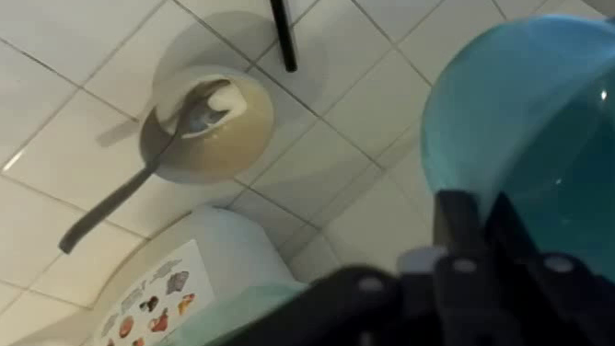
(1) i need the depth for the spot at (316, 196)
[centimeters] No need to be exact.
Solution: about 83 cm
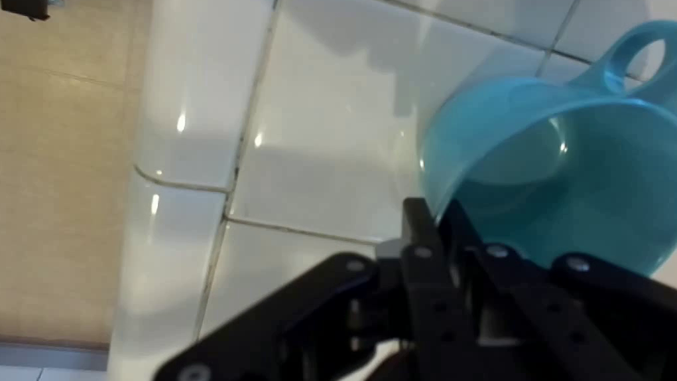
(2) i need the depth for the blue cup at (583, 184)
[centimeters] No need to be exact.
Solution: about 21 cm
